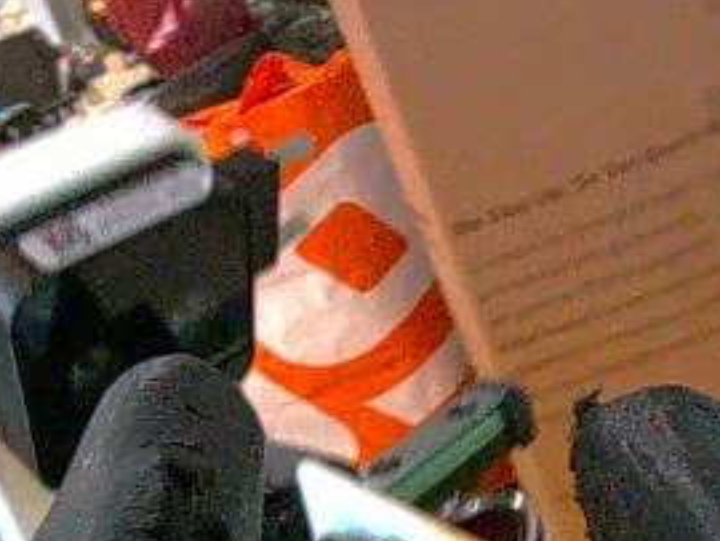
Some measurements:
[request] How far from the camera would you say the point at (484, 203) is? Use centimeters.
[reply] 52.2cm
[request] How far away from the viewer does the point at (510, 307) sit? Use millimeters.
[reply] 536mm
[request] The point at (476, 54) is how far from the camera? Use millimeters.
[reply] 504mm
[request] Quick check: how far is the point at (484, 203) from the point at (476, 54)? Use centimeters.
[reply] 7.1cm
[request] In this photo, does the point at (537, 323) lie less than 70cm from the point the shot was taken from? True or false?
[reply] true
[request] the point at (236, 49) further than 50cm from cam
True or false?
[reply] true
